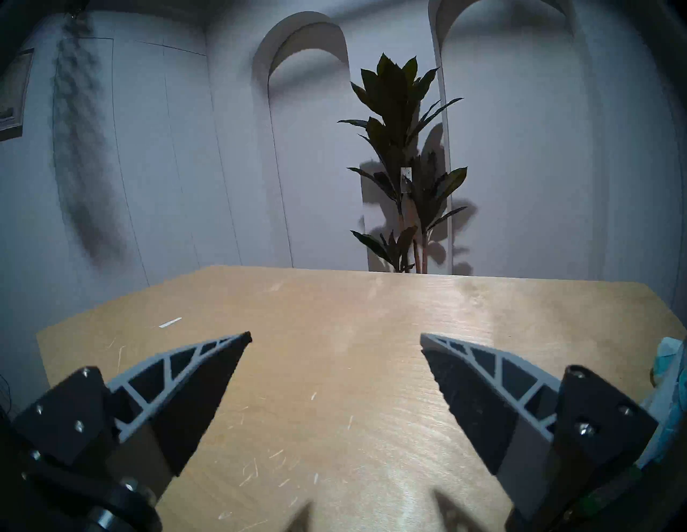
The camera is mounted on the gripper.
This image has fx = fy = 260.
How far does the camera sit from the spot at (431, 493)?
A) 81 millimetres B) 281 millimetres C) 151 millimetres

C

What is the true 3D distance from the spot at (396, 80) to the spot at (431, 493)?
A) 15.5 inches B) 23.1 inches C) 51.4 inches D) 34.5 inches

C

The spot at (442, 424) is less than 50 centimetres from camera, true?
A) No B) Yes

B

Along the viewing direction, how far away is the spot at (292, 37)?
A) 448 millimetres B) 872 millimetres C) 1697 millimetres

C

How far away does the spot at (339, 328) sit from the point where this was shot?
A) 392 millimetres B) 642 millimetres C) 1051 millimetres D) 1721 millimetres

A

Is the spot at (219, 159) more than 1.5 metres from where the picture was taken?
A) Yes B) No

A

